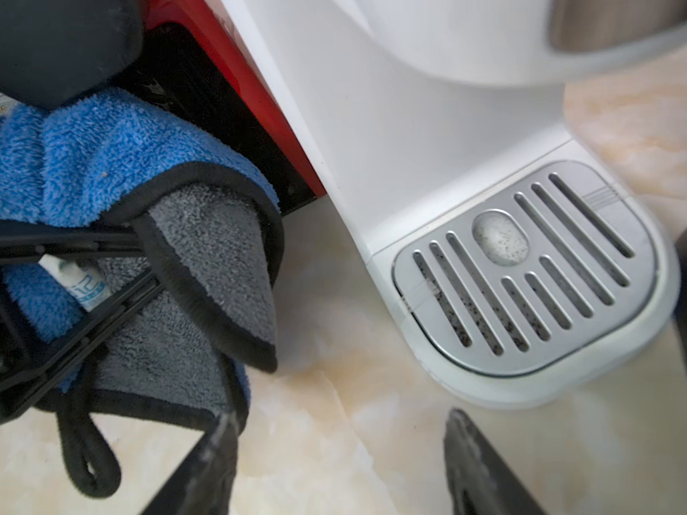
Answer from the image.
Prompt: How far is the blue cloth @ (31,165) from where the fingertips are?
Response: Close to 12.6 cm.

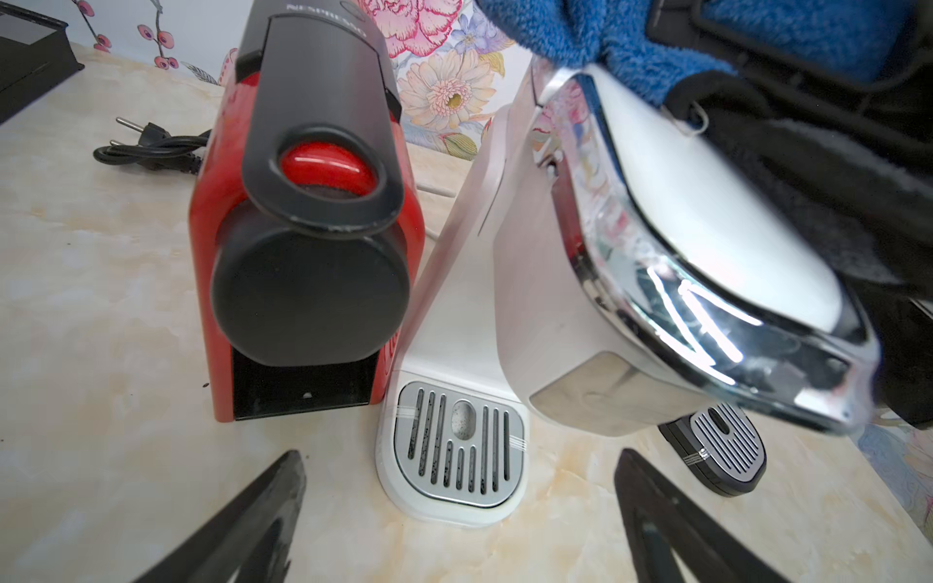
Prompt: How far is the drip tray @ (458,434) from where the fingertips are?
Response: Close to 16.1 cm.

